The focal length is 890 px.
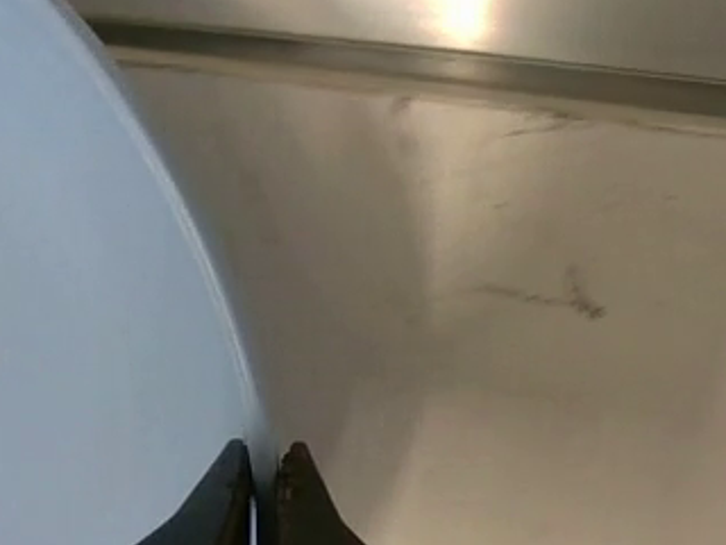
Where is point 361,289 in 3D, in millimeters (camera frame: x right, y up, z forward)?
(0, -3, 163)

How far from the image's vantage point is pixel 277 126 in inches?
6.18

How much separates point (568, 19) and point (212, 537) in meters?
0.11

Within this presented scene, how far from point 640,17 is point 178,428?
0.11m

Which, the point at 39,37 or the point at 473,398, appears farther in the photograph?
the point at 473,398

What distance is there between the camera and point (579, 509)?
0.17 m

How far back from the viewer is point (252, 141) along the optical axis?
0.16m

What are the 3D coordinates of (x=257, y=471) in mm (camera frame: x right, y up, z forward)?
(-16, -30, 130)

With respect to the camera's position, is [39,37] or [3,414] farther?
[3,414]

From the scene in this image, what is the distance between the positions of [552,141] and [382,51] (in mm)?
36

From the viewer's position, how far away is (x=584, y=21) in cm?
15.9

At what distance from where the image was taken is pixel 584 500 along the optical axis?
0.550 feet

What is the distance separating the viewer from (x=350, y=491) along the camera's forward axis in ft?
0.58

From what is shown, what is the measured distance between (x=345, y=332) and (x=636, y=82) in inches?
2.63

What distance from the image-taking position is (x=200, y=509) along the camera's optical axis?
107 millimetres

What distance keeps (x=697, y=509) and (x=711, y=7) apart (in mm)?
88

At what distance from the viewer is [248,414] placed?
141mm

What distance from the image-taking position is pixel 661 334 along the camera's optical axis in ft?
0.51

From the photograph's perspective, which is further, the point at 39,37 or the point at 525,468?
the point at 525,468

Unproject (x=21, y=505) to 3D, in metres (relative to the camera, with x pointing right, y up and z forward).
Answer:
(-0.071, -0.048, 0.175)

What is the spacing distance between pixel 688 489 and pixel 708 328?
1.24 inches
